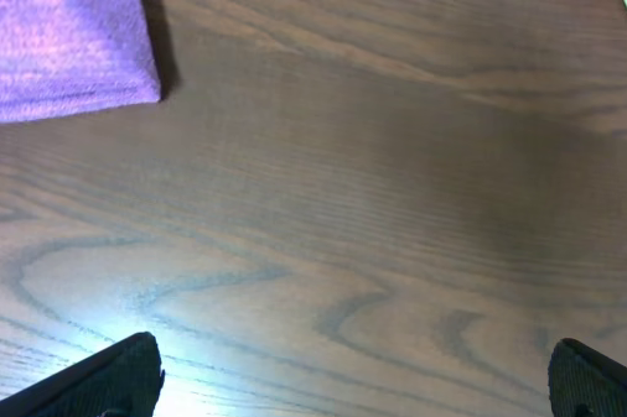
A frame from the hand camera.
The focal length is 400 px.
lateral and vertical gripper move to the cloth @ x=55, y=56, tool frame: Left by 8.3 inches, then up by 2.4 inches.
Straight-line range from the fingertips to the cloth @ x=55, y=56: 12.6 inches.
